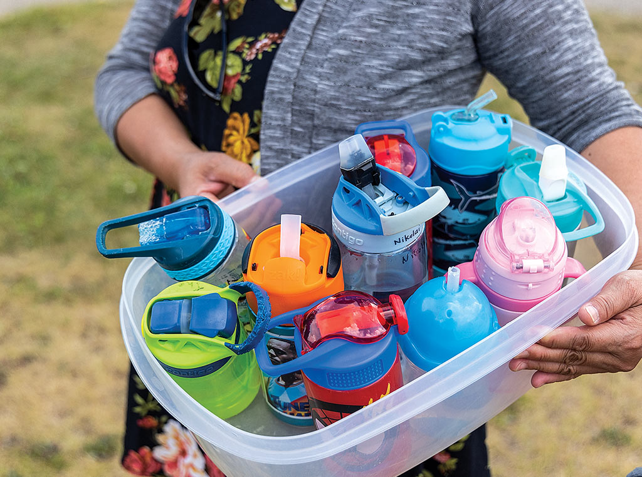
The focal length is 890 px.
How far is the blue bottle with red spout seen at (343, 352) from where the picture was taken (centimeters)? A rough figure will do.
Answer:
Looks like 65 centimeters.
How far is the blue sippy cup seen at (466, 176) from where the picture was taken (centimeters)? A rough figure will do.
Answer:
Looks like 75 centimeters.
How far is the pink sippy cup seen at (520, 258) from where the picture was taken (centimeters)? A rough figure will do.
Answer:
Looks like 68 centimeters.
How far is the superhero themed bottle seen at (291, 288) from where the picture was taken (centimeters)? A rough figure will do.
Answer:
Looks like 69 centimeters.
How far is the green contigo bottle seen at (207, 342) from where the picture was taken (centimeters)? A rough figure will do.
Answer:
Looks like 67 centimeters.
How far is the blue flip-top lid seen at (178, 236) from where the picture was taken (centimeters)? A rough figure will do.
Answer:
Looks like 72 centimeters.
